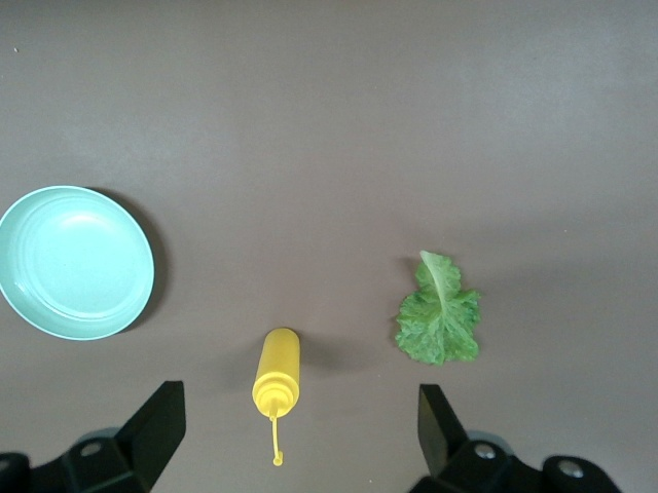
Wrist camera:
If a spotlight crossed the photo starting at the left edge, would it light the leaf after or before lighting the centre?
Answer:
after
To protect a centred gripper from the leaf, on which side should a bumper pad go, right or left?
Answer:
right
If the picture were mirrored top-to-bottom, would the leaf then sit nearer the bottom edge than the yellow squeeze bottle at x=275, y=392?
Answer:
yes
